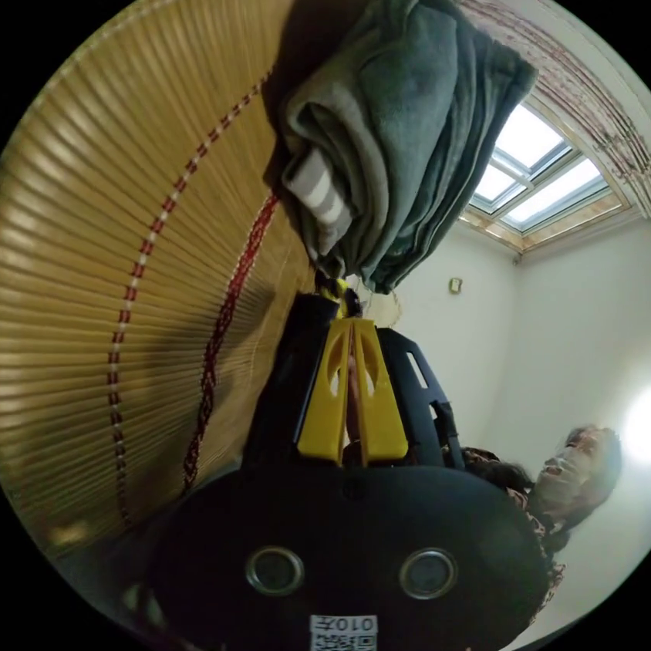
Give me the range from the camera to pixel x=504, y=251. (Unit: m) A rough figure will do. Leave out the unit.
2.1
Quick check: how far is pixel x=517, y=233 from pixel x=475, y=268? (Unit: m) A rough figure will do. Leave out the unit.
1.0
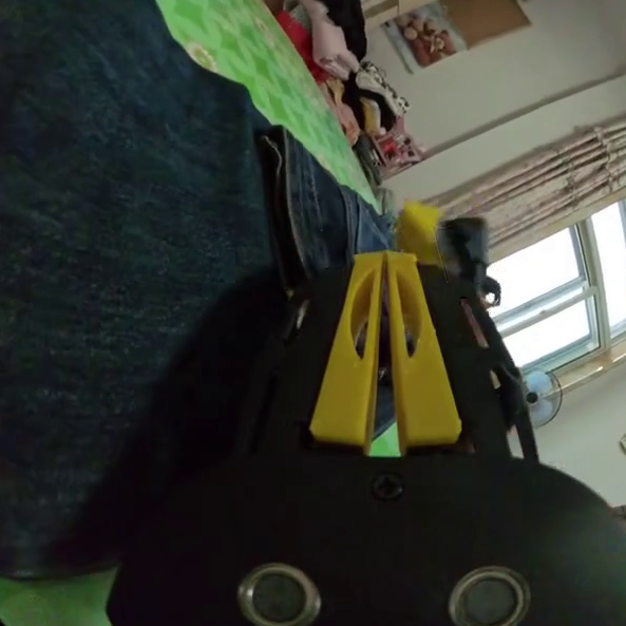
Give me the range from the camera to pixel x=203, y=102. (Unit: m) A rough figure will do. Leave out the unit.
0.2
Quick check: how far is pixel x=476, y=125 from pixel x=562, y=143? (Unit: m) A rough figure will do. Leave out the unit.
0.6
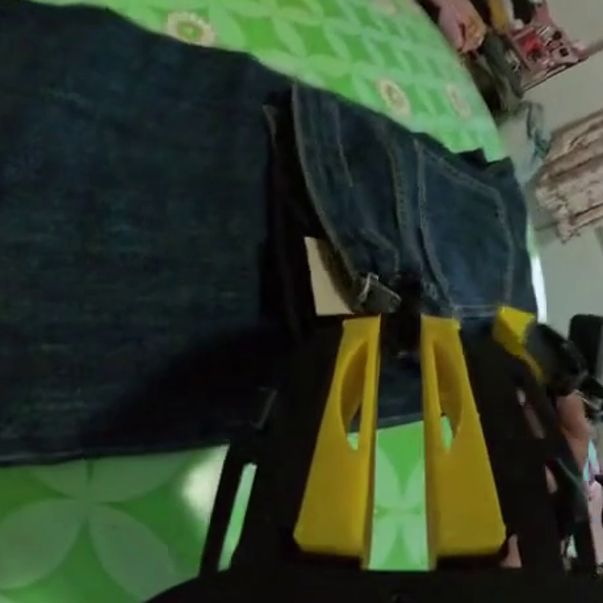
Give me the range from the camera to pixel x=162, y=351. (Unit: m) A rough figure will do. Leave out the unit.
0.2
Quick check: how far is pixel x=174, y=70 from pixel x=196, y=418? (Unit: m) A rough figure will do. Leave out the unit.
0.2
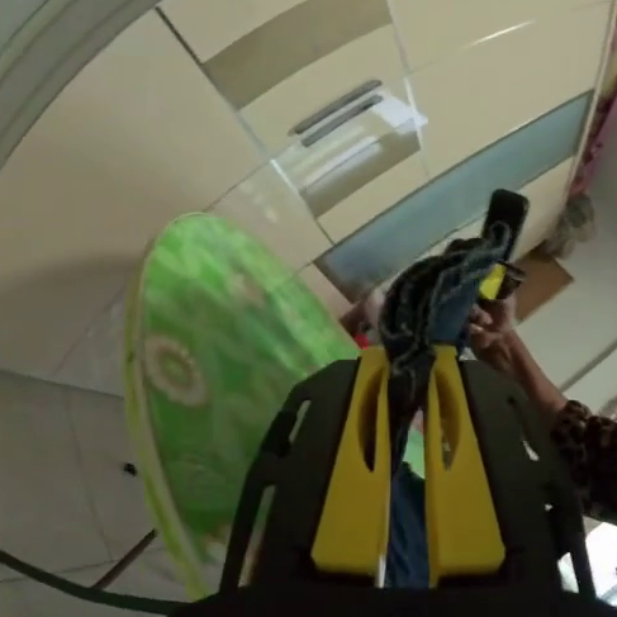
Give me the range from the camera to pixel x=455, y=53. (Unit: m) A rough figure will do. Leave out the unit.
0.7
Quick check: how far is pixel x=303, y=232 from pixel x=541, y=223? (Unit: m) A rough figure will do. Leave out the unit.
1.8
